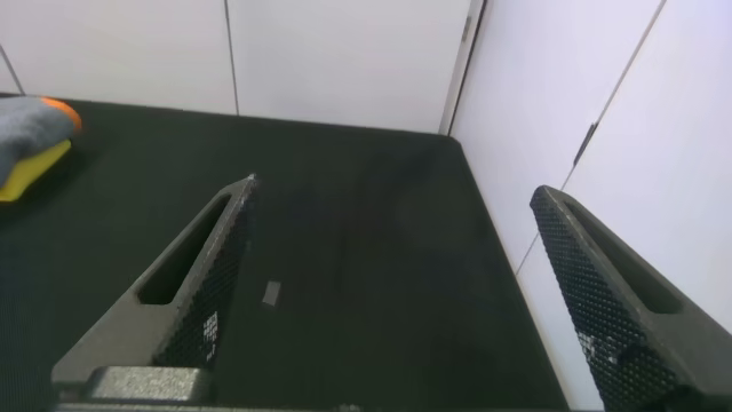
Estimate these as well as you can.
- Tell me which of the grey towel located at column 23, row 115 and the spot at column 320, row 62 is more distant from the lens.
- The spot at column 320, row 62 is further.
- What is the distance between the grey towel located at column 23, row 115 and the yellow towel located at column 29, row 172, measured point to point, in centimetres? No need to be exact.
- That's roughly 8 centimetres.
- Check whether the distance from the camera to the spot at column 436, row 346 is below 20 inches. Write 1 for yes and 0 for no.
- 1
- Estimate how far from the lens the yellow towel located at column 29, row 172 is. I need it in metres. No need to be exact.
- Its depth is about 0.49 metres.
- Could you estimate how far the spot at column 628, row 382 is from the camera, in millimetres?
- Around 78 millimetres.
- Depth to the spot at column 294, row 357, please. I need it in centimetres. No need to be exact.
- I'd say 34 centimetres.
